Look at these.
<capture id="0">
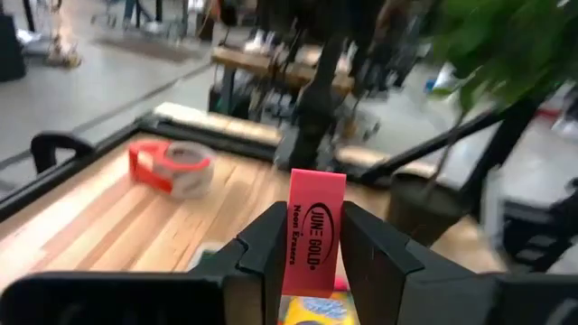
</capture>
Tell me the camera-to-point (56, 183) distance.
Roughly 0.449 meters.
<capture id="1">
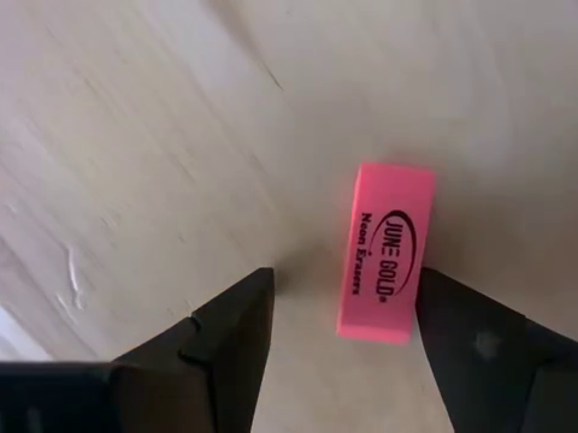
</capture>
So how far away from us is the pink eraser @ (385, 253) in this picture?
Roughly 0.098 meters.
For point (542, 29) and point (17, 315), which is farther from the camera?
Point (17, 315).
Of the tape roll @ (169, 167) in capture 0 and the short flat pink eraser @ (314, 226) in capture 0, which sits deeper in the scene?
The tape roll.
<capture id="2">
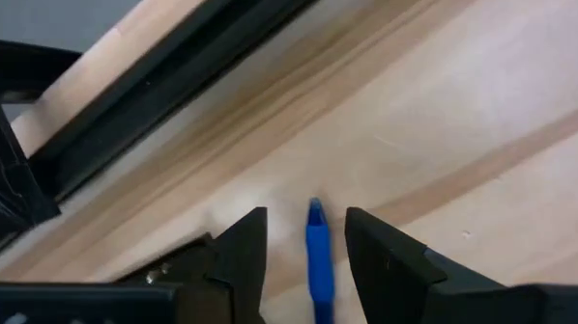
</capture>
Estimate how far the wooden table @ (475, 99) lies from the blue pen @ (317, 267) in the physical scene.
Roughly 0.089 meters.
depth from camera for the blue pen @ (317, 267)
Roughly 0.129 meters.
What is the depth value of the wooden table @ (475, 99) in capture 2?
Roughly 0.117 meters.
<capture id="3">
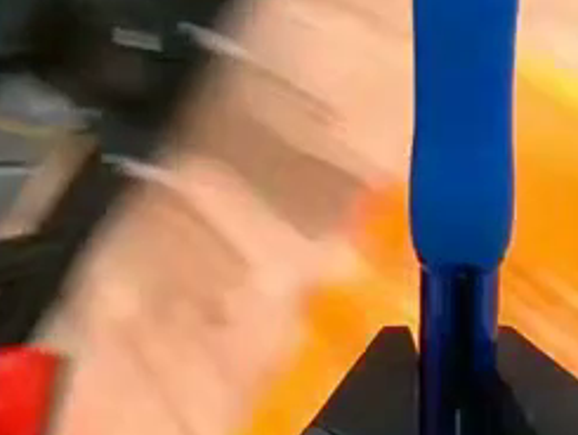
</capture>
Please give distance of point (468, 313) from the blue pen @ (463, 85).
Roughly 0.027 meters.
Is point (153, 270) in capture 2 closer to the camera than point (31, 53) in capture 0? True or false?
True.
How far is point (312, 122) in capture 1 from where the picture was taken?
Roughly 0.103 meters.
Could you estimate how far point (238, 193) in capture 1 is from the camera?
Roughly 0.108 meters.
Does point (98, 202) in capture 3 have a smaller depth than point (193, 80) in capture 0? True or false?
True.
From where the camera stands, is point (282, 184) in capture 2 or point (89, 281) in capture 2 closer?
Point (282, 184) in capture 2.
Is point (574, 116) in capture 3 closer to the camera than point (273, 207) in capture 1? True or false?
False.
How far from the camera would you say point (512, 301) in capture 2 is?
Roughly 0.039 meters.
